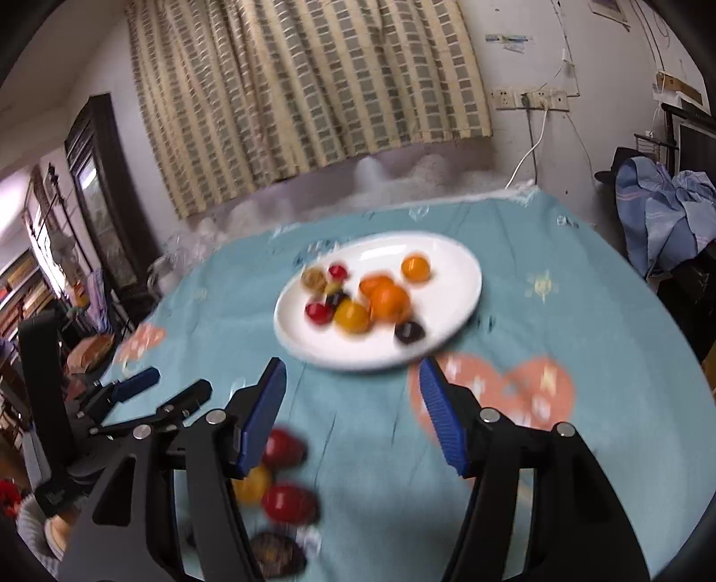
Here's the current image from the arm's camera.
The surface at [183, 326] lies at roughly 43.3 cm from the camera.
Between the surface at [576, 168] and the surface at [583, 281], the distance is 96.6 cm.
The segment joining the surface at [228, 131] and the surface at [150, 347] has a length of 86.4 cm.
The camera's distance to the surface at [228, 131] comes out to 85.6 cm.
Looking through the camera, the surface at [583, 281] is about 24.3 cm away.
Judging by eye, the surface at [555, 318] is 22.6 cm from the camera.
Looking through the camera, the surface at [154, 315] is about 50.7 cm away.
